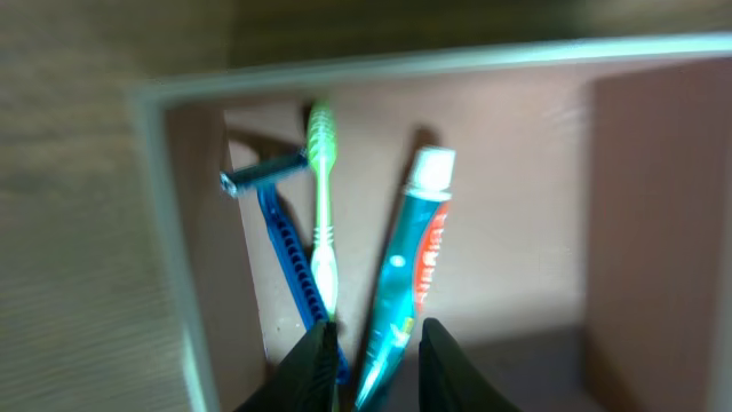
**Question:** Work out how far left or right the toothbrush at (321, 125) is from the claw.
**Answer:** Looks like 0.020 m left.

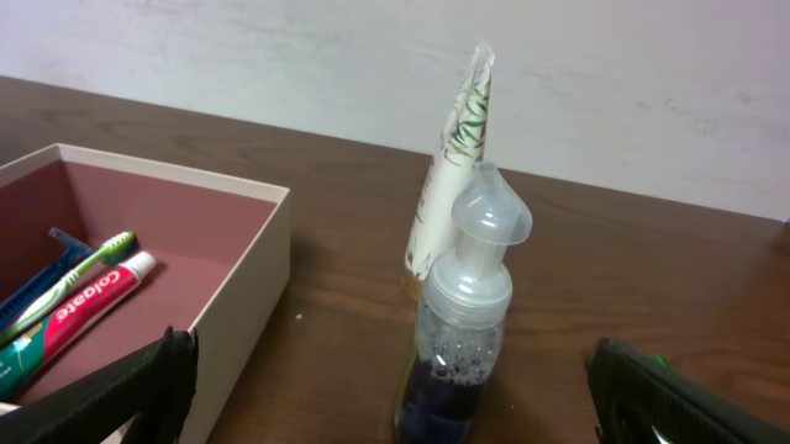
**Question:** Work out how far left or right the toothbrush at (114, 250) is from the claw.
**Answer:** Looks like 0.217 m left.

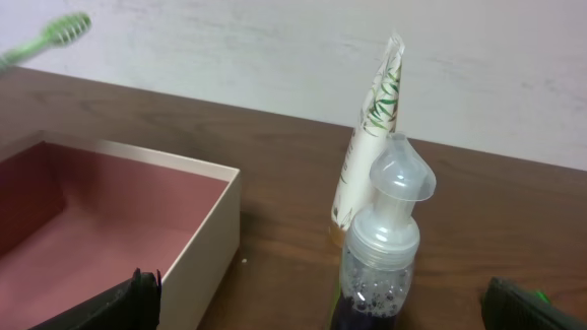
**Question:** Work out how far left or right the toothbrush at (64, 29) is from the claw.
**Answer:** Looks like 0.163 m left.

